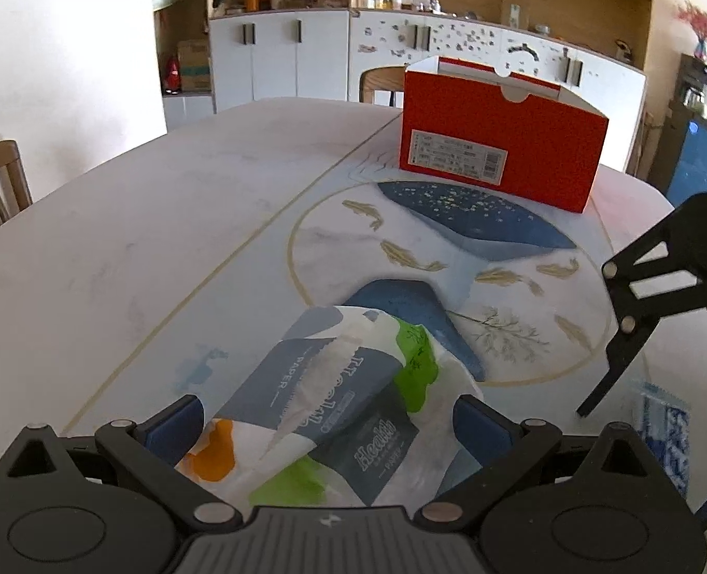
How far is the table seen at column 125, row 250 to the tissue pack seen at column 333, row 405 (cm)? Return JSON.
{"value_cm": 22.7}
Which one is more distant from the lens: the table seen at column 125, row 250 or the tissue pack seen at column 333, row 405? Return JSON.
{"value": "table"}
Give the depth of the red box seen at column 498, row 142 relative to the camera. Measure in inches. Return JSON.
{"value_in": 13.7}
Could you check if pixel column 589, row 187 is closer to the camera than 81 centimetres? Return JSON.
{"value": true}
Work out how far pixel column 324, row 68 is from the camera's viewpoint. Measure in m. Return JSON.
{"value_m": 2.035}
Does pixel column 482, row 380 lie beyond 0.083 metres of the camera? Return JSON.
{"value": true}
